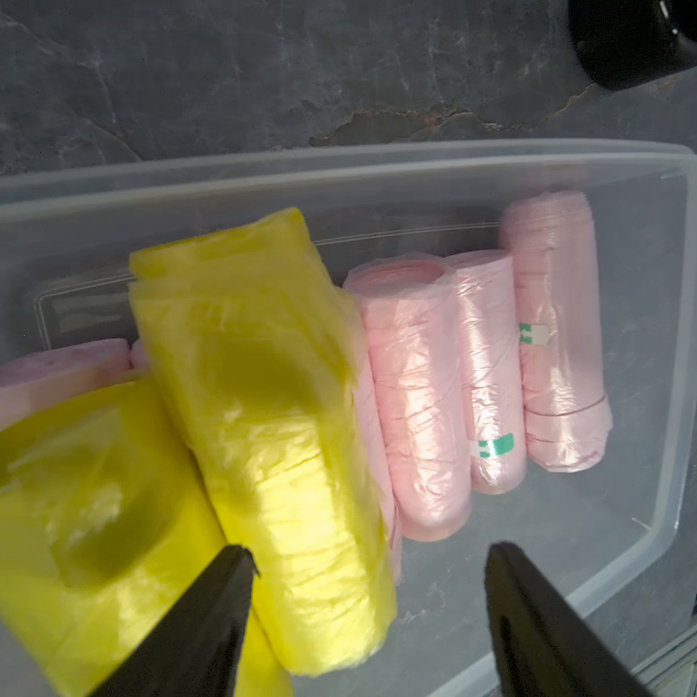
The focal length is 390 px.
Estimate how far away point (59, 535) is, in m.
0.088
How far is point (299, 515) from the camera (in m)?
0.103
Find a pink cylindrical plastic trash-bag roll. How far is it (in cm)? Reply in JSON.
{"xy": [545, 223], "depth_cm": 19.9}
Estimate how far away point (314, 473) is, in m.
0.101
